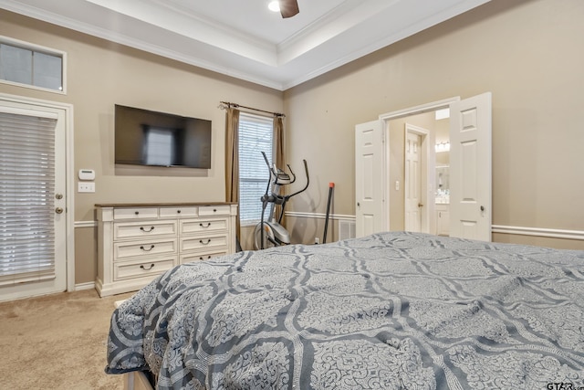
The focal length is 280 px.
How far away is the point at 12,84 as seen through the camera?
9.50ft

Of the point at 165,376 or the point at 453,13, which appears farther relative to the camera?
the point at 453,13

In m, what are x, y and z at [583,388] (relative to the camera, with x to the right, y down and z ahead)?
(0.48, 0.32, 0.47)

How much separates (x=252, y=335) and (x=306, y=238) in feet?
13.3

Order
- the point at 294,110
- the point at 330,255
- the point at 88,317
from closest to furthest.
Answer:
1. the point at 330,255
2. the point at 88,317
3. the point at 294,110

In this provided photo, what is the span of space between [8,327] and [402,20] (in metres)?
4.83

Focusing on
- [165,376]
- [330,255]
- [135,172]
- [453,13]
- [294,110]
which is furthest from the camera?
[294,110]

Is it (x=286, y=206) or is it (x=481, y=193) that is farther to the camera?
(x=286, y=206)

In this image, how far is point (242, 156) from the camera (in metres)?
4.63

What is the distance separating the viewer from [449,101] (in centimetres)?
306

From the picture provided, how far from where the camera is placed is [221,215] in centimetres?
386

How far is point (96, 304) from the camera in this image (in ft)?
9.32

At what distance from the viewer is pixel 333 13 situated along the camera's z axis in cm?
345

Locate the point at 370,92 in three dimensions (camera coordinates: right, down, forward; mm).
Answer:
(1073, -1405, 3873)

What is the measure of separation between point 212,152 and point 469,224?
11.4 ft

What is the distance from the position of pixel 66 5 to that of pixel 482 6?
4.28 metres

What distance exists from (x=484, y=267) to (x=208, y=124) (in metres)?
3.84

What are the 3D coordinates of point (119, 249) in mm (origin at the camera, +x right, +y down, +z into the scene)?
(-1892, 602, 3098)

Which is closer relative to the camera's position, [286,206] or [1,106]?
[1,106]

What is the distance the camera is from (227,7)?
3.37 metres

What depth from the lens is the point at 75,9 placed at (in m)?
2.99

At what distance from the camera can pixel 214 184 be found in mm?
4309

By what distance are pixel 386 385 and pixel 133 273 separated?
3.38 meters
